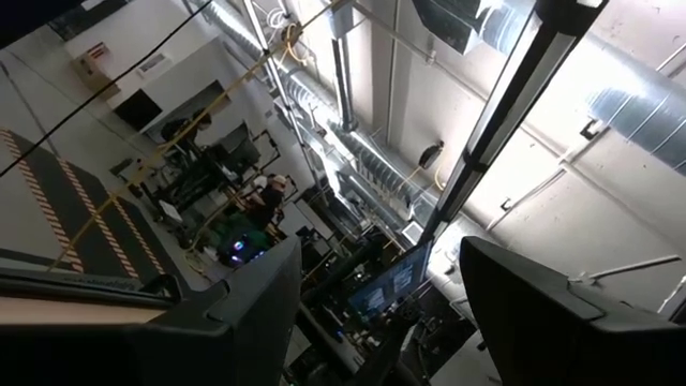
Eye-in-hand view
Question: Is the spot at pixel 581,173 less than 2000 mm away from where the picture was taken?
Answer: no

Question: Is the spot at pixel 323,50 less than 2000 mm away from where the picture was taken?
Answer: no

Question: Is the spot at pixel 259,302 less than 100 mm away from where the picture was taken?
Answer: yes

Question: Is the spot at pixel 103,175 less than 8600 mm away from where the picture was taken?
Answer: yes

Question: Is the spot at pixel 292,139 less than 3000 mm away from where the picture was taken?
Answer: no

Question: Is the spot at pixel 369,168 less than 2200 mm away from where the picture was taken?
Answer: no

